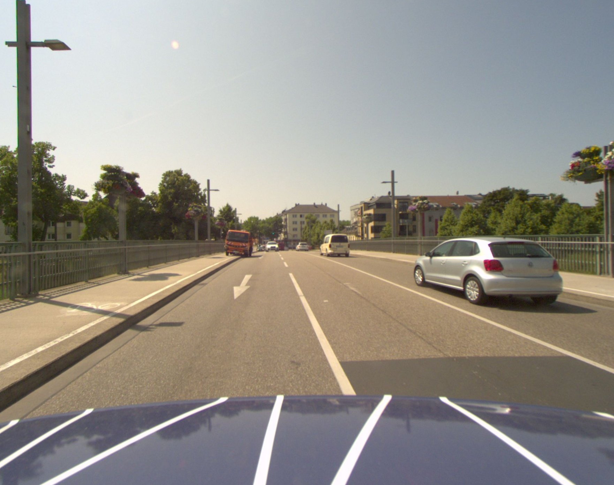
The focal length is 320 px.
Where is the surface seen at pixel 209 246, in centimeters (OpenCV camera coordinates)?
(-905, 39, 2820)

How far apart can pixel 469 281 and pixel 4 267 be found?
10106mm

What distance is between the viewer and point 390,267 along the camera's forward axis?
53.6 ft

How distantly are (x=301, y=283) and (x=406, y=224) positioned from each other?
66877 millimetres

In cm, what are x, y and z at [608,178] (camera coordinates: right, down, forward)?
(900, -194, 1040)

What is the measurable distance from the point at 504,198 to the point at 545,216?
34.4 feet

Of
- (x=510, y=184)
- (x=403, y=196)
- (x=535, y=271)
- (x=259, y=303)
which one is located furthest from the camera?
(x=403, y=196)

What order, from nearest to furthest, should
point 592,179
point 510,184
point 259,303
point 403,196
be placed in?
point 259,303, point 592,179, point 510,184, point 403,196

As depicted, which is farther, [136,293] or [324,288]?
[324,288]

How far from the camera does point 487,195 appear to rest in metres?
66.4

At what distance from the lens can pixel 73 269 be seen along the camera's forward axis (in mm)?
8724

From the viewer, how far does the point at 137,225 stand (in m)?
54.5

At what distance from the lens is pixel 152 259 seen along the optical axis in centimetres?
1471

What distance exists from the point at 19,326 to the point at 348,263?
1527 centimetres

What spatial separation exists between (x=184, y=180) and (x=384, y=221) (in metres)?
43.7

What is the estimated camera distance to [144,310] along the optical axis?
6.64 meters

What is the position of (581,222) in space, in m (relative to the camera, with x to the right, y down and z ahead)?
(40.03, -3.02, 50.72)

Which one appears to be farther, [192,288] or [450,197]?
[450,197]

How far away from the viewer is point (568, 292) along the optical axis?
234 inches

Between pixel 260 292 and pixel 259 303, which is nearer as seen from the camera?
pixel 259 303

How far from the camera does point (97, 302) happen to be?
7.33 metres

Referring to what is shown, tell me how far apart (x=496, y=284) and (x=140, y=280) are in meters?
10.7

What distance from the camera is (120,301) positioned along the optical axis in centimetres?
746
